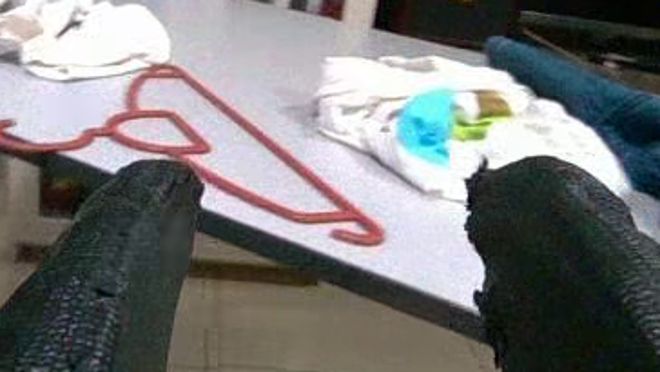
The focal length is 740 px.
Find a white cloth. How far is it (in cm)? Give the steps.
Pixel: (361, 97)
Opposite edges: (317, 100), (621, 167)
Apparent size = √((621 - 317)² + (167 - 100)²) = 311 px
True size ≈ 23.9 cm
Depth = focal length × true size / apparent size = 740 × 23.9 / 311 = 56.9 cm
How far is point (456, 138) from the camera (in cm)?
55.6
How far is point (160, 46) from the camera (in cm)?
75.1
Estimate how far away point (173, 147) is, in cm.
51.4
